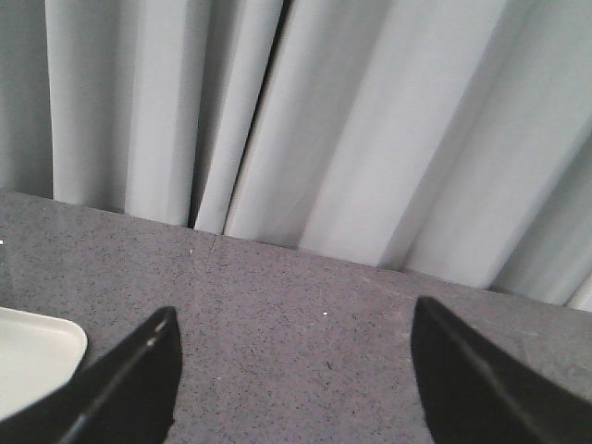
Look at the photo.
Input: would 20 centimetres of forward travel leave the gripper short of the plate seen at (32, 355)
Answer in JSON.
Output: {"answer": true}
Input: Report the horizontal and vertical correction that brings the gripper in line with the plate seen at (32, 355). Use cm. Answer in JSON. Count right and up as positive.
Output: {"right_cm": -25.3, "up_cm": -21.1}
